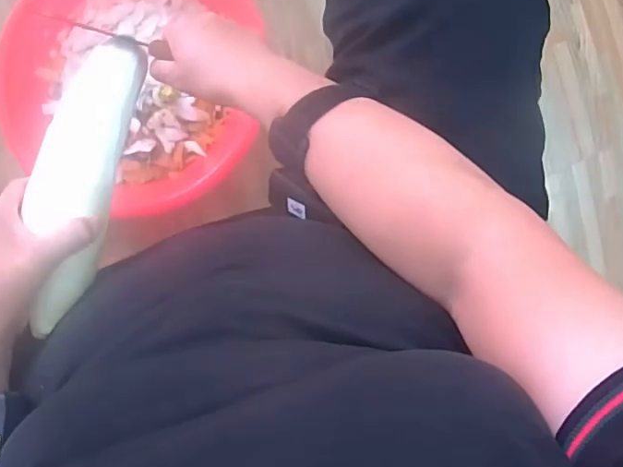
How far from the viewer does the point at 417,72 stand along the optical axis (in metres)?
0.340

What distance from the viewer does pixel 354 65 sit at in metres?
0.368

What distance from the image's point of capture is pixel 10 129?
0.575 meters

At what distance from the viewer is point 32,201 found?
36.7cm

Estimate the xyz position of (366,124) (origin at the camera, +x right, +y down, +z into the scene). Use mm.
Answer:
(31, -61, 315)

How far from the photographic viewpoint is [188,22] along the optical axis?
0.401 meters

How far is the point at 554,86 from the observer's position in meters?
0.819

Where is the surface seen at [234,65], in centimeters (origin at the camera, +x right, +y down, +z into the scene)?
(-5.2, -11.6, 37.9)

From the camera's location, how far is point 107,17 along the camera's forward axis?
0.640 metres

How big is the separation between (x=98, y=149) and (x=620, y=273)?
89.3 centimetres

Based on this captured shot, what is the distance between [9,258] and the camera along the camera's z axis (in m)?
0.328

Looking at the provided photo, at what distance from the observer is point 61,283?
0.364 metres

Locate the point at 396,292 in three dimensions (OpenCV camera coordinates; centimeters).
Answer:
(4.6, 3.2, 30.5)
